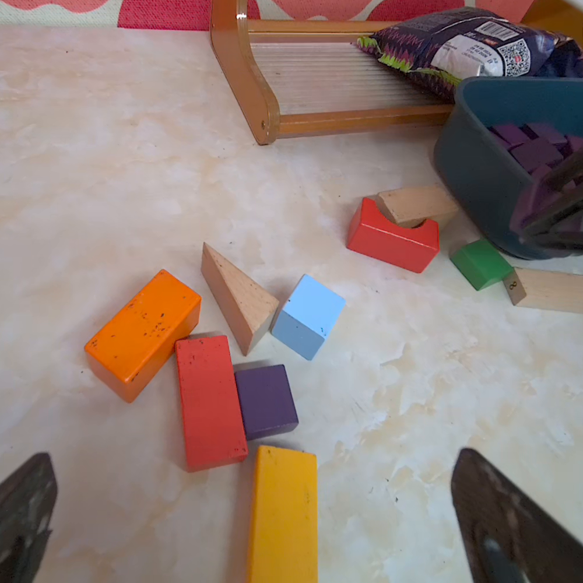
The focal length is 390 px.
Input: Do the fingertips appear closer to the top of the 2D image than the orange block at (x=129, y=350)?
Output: nope
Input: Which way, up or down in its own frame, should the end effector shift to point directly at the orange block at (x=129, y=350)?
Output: down
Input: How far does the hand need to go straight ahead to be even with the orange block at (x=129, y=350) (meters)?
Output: 0.090 meters
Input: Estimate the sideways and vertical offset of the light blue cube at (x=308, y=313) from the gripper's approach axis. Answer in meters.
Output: right by 0.034 meters / down by 0.045 meters
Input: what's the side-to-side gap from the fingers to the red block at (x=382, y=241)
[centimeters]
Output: right by 9.6 centimeters
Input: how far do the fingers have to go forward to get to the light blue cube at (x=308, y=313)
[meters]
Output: 0.121 meters
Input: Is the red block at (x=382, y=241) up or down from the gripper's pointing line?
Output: down
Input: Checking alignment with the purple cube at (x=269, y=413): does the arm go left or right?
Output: right
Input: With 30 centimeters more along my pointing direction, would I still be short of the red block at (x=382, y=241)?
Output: nope
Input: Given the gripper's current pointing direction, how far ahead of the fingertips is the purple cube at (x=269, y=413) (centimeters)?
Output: 8.2 centimeters
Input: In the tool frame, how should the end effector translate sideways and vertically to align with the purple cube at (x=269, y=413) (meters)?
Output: right by 0.011 meters / down by 0.076 meters
